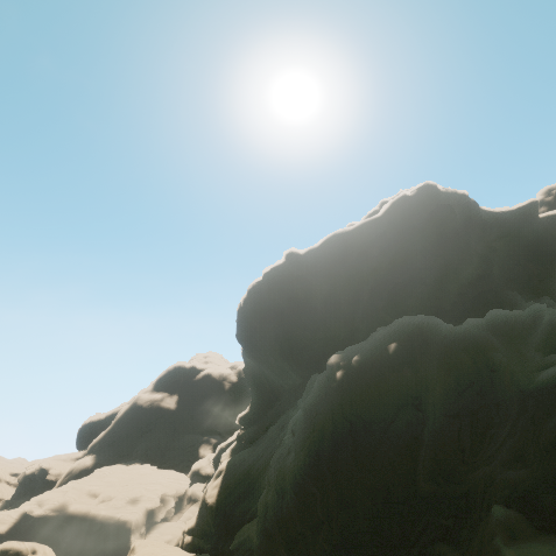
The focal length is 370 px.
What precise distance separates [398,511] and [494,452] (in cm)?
726

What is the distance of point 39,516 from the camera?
7032 cm

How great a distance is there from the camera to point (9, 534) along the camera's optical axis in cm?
6921

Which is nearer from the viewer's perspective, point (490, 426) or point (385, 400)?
point (490, 426)

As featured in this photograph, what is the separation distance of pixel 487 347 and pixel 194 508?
75.6 meters

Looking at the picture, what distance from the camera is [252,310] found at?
5423 cm

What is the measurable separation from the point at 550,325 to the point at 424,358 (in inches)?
631

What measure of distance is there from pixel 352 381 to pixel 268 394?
1404 inches

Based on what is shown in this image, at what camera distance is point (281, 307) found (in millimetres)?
51468

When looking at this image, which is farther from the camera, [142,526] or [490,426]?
[142,526]

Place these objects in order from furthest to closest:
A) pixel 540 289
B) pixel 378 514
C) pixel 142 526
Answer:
pixel 142 526 → pixel 540 289 → pixel 378 514

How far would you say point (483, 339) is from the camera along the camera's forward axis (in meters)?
24.9

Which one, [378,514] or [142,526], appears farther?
[142,526]

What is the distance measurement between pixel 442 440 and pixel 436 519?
6.16m

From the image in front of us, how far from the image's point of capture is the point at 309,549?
23989 millimetres

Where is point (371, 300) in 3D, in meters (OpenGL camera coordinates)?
(11.09, -2.72, -43.05)

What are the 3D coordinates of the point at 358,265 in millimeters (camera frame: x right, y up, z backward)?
(10059, 1449, -45372)

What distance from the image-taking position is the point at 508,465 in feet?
76.4

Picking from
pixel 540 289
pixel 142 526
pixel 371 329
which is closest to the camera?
pixel 371 329

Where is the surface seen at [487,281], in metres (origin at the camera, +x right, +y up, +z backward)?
(26.41, -0.55, -44.92)

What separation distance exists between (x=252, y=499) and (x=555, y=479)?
96.5 ft

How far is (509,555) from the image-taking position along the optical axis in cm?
1597

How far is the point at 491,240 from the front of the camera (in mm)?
47972
